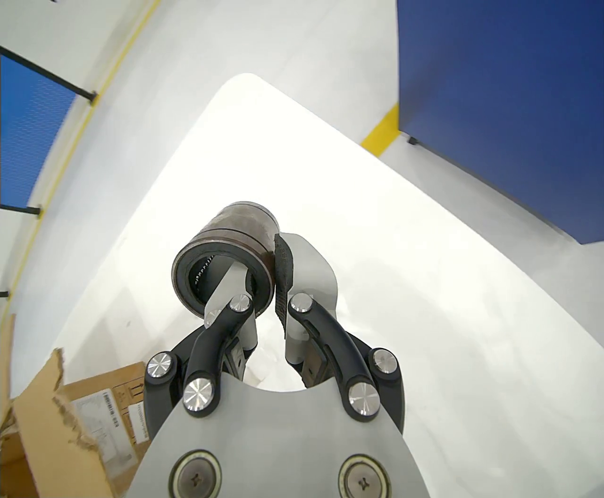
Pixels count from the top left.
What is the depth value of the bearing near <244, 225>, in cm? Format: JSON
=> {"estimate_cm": 12.1}
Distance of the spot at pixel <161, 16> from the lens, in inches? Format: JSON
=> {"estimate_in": 66.9}
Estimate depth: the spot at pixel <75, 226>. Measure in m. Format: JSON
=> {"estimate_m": 1.899}
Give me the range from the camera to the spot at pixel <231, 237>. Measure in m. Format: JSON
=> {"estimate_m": 0.108}
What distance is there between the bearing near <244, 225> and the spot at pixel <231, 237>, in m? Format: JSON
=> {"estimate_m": 0.015}
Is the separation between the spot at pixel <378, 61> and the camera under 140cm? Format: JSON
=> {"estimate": true}
